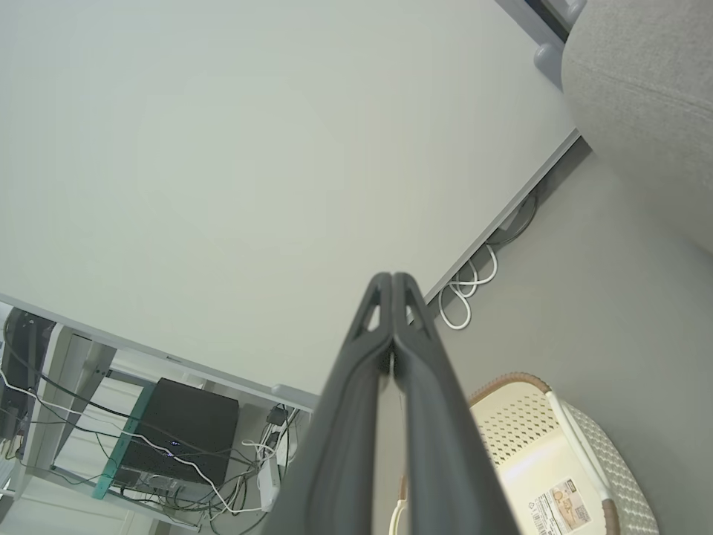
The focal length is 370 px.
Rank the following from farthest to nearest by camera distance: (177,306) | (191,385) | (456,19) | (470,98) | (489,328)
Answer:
(191,385)
(177,306)
(489,328)
(470,98)
(456,19)

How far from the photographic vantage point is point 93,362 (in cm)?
116.5

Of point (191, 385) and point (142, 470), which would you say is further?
point (191, 385)

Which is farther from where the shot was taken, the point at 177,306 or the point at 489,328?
the point at 177,306

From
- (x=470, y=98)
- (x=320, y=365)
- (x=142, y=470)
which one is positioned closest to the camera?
(x=470, y=98)

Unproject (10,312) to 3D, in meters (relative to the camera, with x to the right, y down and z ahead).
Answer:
(-0.841, 0.110, 0.935)

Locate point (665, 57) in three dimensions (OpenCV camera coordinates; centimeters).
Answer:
(20.5, -14.1, 21.2)

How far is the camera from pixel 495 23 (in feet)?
1.799

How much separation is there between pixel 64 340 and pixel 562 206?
1.211 meters

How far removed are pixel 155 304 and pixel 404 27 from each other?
727 millimetres

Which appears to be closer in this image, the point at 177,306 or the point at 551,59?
the point at 551,59

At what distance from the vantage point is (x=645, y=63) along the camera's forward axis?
229 millimetres

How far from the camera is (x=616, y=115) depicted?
0.270m

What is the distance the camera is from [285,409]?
145.8 cm

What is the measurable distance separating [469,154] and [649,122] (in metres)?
0.448

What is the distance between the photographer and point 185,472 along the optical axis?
1687 mm

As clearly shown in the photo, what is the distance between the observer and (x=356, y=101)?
60.7 cm

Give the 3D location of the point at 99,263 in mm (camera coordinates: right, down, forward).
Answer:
(-506, -8, 759)

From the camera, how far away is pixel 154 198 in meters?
0.689

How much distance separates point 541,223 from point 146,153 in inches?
29.92

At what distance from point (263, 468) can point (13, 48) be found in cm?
138.8

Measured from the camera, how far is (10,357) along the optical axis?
1.014m

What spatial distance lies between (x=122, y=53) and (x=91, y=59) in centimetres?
4.9
